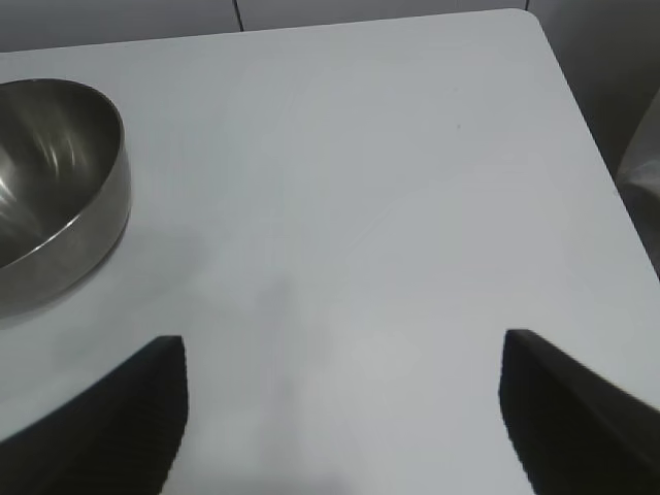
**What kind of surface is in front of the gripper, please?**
It is a smooth, plain white tabletop.

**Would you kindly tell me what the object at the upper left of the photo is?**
A grey metal bowl

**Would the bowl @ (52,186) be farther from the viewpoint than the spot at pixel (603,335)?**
Yes.

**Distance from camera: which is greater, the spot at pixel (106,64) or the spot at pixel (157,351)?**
The spot at pixel (106,64).

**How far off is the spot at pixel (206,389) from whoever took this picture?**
About 14 inches.

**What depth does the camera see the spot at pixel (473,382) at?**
About 14 inches.

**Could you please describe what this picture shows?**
A grey metal bowl, partly cut off by the left edge, sits on a mostly empty white table, with two dark gripper fingers reaching in from the bottom.

